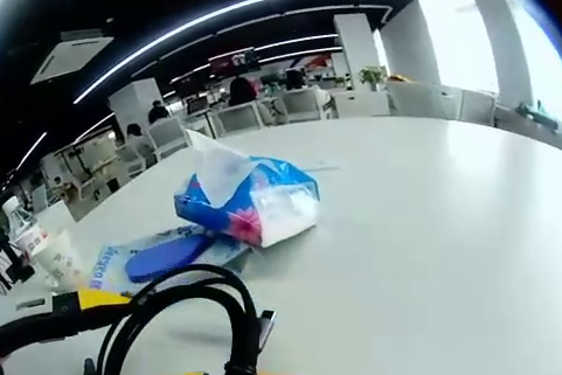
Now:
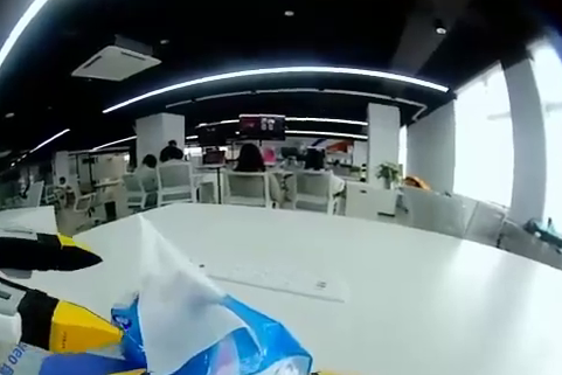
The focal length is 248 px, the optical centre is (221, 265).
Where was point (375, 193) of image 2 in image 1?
[363, 97]
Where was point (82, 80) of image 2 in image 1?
[43, 83]
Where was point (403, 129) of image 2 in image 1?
[376, 32]
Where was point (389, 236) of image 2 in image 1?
[376, 125]
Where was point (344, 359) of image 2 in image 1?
[348, 198]
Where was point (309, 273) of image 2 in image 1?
[309, 160]
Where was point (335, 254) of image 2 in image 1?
[329, 144]
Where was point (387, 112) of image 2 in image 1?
[354, 20]
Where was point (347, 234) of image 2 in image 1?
[338, 130]
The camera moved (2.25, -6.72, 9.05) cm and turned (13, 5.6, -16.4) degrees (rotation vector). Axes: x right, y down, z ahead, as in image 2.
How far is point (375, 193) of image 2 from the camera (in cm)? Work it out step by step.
Match in image 1: (363, 97)
Lens distortion: too large to triangulate
Estimated depth ≈ 245.5 cm
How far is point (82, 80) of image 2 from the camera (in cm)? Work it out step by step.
Match in image 1: (43, 83)
Lens distortion: too large to triangulate
Estimated depth ≈ 257.8 cm
